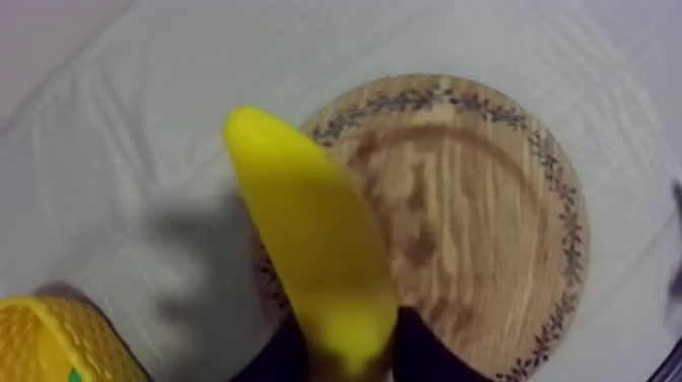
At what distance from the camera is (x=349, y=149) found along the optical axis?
34.7 centimetres

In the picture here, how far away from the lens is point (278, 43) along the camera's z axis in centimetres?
36.4

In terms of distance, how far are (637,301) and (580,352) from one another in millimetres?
94

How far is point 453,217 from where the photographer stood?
34.1cm

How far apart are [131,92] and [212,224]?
172 mm

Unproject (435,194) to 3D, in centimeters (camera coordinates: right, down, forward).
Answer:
(8.4, 0.0, 34.2)

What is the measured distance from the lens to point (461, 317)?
1.104ft

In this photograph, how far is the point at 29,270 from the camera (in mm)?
371

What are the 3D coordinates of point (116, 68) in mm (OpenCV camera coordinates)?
(-252, -142, 372)

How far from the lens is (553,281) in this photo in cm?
33.0

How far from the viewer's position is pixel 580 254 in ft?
1.10

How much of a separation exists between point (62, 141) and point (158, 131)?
139 millimetres

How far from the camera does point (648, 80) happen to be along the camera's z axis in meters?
0.35

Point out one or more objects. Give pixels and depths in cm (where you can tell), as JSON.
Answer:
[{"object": "round wooden board", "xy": [478, 203], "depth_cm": 34.0}, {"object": "banana", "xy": [309, 245]}]

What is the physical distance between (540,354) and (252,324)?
0.29 m
